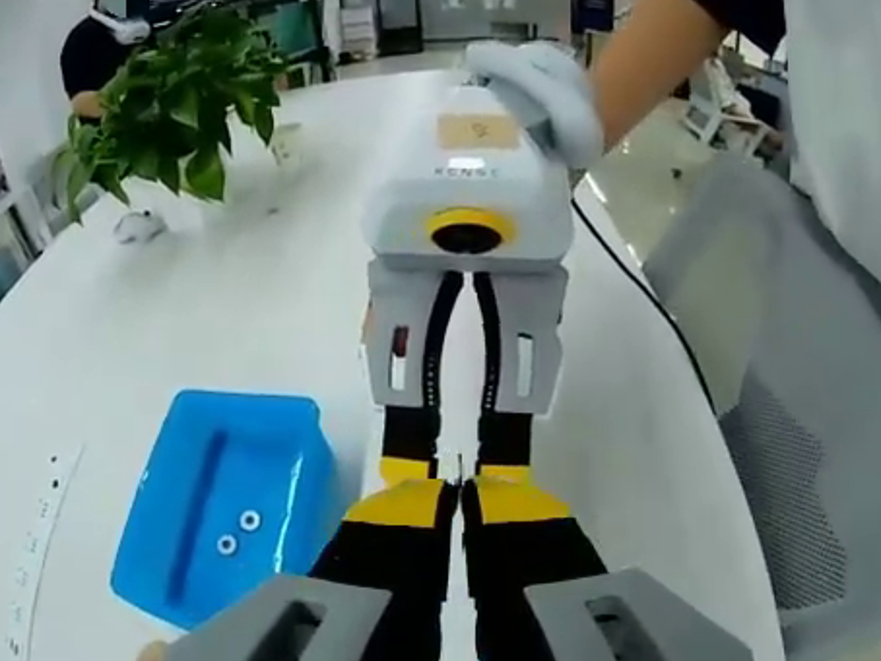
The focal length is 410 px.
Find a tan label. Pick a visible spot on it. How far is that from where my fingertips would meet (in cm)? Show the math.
Where the fingertips would meet: pixel (464, 484), depth: about 11.6 cm
Tan label: pixel (460, 132), depth: about 12.1 cm
Ahead = object depth - fingertip depth = 12.1 - 11.6 = 0.5 cm
Right of the fingertips: about -0.1 cm
Down from the fingertips: about -10.9 cm
Straight-line distance = sqrt(ahead^2 + right^2 + down^2) = sqrt(0.5^2 + (-0.1)^2 + (-10.9)^2) = 10.9 cm
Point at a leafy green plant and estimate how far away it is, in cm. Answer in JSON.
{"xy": [210, 64], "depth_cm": 40.9}
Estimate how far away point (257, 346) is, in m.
0.36
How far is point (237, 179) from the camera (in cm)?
70.8
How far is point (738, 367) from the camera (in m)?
0.29
